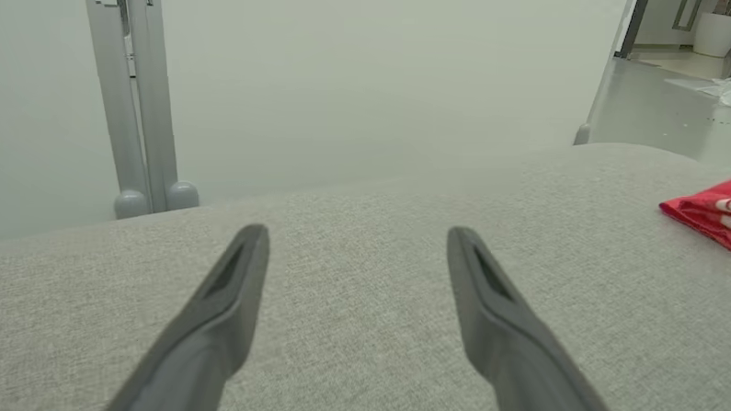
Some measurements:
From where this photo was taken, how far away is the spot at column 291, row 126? ~670 millimeters
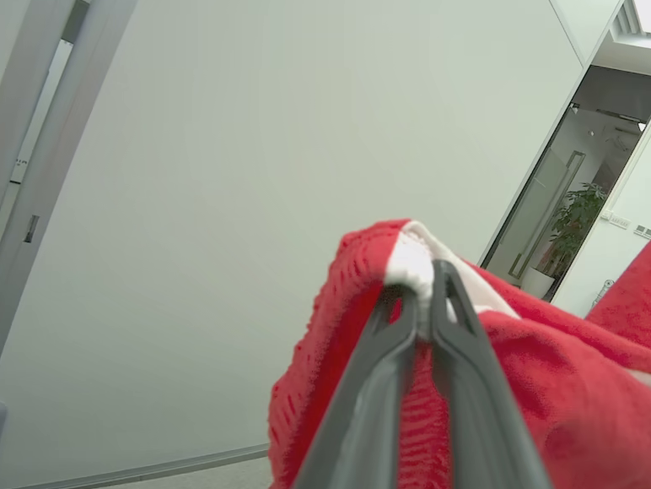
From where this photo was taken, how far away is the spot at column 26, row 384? ~612 millimeters
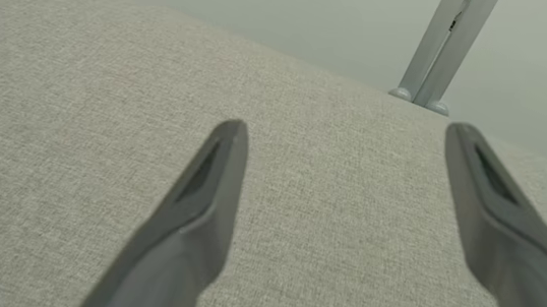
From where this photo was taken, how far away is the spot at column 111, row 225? ~236 millimeters
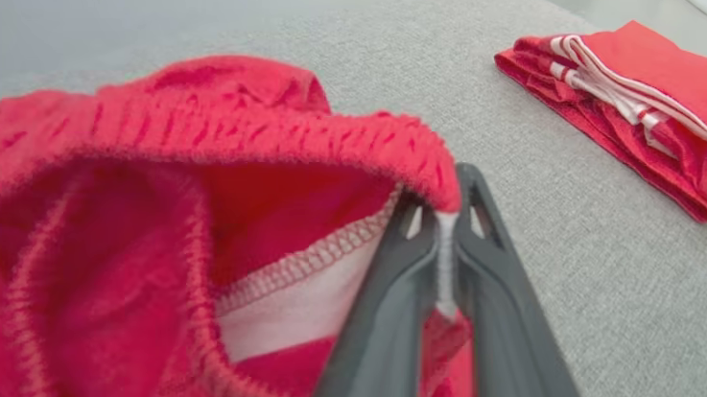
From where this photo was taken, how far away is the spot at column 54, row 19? ~559 millimeters
